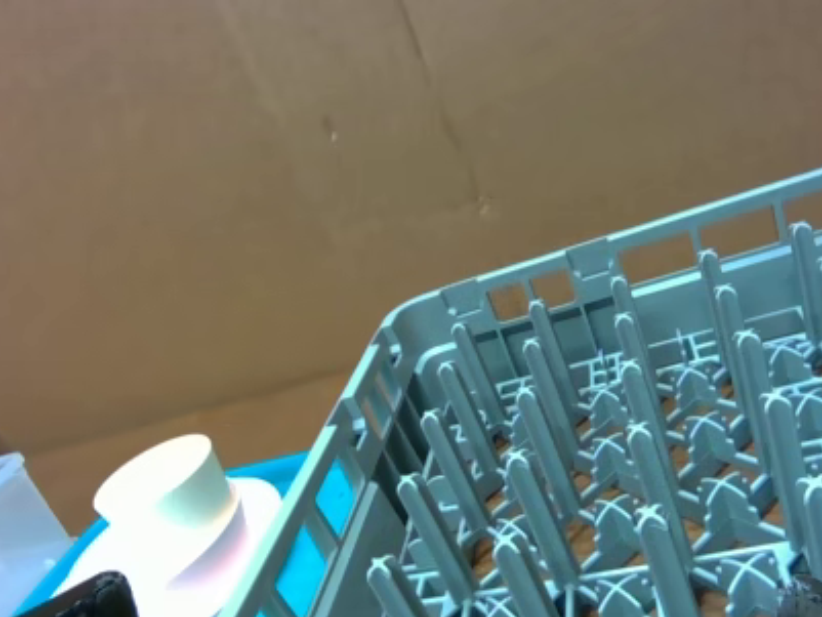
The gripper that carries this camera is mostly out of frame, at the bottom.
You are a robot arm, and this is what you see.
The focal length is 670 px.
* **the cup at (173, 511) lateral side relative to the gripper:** left
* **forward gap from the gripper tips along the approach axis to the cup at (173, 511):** 24.7 centimetres
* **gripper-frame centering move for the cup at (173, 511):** left by 16.6 centimetres, down by 16.8 centimetres
